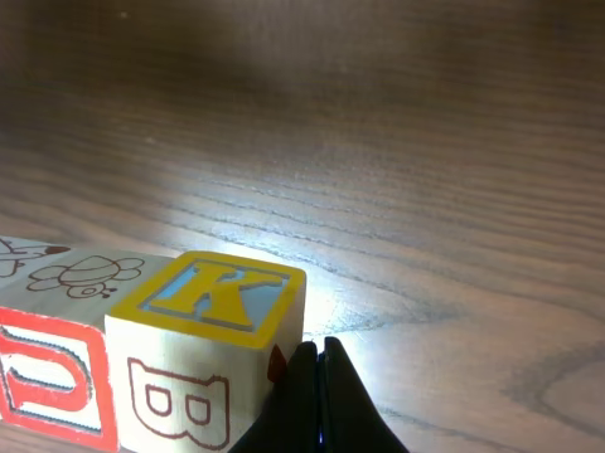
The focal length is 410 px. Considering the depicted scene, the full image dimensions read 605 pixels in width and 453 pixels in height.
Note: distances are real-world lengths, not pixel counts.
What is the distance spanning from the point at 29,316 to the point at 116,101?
146 mm

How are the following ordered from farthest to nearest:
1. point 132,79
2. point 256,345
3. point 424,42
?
point 132,79
point 424,42
point 256,345

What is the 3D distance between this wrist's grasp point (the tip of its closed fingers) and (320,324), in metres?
0.114

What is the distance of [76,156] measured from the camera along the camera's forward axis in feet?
0.691

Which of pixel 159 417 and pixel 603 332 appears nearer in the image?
pixel 159 417

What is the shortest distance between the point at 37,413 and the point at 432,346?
167 mm

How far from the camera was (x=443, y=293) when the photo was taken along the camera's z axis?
0.641ft

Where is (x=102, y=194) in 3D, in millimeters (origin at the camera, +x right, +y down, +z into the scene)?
(-103, -17, 213)

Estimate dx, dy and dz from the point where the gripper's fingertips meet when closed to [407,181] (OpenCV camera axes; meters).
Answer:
(0.047, -0.055, 0.093)

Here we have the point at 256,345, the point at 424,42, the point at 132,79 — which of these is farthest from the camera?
the point at 132,79

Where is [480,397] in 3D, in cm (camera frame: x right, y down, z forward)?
(9.0, 8.6, 20.3)

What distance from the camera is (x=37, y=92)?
8.15 inches

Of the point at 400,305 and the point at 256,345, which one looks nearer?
the point at 256,345

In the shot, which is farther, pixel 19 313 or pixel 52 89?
pixel 52 89

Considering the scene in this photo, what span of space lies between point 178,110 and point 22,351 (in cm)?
13.8

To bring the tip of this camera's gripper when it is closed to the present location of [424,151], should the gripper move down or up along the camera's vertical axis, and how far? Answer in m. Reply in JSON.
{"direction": "up", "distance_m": 0.068}

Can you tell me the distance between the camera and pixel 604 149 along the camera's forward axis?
0.565ft

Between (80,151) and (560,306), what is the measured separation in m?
0.247

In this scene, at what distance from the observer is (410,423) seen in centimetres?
21.2

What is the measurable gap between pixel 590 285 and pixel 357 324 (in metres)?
0.109

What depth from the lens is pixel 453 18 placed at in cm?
17.1

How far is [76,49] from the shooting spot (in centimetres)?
20.0

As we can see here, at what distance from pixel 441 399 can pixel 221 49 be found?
0.665 feet

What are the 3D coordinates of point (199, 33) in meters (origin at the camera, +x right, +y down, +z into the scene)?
(-0.047, -0.090, 0.189)

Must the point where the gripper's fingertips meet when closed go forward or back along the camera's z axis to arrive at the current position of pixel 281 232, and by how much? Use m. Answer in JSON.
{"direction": "forward", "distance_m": 0.107}

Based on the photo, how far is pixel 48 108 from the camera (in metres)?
0.208

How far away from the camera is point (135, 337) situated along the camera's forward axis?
0.077 m
